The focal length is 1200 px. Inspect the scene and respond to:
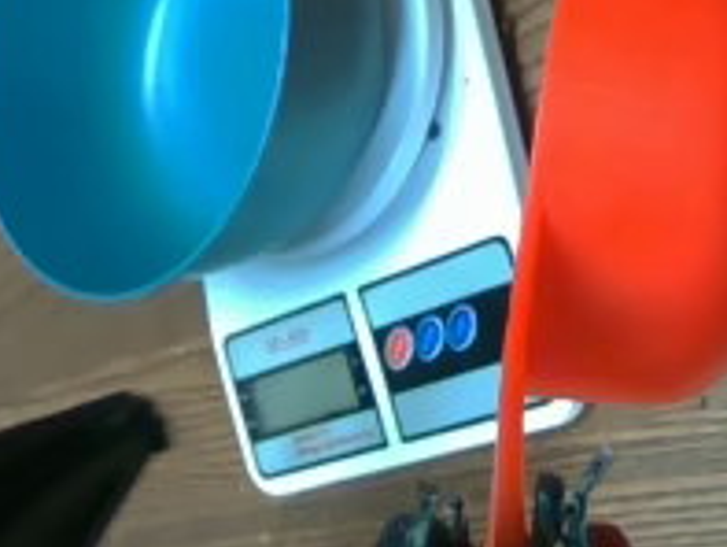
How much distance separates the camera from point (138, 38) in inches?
18.27

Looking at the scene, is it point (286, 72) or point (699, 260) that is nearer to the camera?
point (699, 260)

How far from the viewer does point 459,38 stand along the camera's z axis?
393mm

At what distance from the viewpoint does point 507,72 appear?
1.339 feet

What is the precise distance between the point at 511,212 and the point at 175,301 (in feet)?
0.64

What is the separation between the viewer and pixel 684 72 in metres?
0.11

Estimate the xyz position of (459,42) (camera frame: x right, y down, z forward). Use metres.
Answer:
(0.032, -0.077, 0.393)

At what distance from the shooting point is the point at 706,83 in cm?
10.6

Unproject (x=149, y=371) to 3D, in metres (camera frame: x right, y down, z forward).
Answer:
(-0.089, 0.040, 0.542)

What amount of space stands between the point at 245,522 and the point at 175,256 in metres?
0.13

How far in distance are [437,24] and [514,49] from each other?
33 mm

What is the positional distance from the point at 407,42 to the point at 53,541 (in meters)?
0.18

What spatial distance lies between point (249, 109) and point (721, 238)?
0.34 m

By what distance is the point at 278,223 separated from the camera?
37.7 centimetres

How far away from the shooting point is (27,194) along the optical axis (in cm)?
44.0

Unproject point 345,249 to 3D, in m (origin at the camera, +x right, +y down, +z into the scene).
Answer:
(-0.005, -0.009, 0.428)

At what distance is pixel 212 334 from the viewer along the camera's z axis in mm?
480

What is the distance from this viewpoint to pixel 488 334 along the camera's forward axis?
0.39 m
